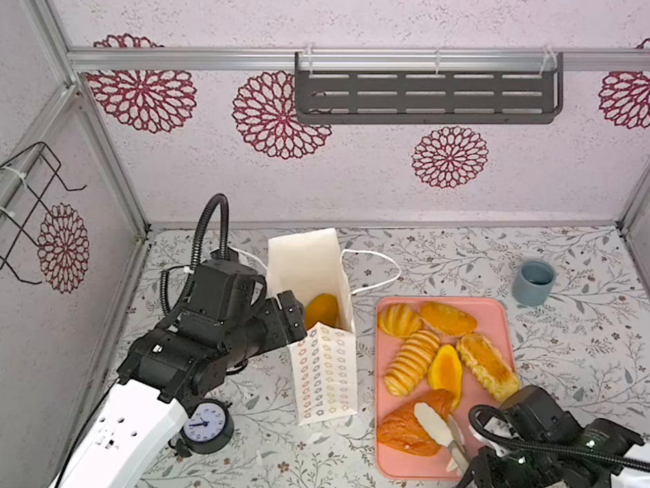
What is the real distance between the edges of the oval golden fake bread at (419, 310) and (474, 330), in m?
0.11
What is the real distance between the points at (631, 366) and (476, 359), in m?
0.31
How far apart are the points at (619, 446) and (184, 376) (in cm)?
47.9
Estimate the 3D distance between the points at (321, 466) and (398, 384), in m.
0.20
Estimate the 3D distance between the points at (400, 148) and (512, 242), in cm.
34.7
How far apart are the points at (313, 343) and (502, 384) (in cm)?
37.8
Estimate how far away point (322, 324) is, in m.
0.74
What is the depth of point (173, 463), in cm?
87.8
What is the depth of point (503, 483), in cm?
69.8
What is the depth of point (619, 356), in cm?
102.0
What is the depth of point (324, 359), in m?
0.80
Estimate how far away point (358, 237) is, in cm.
122.3
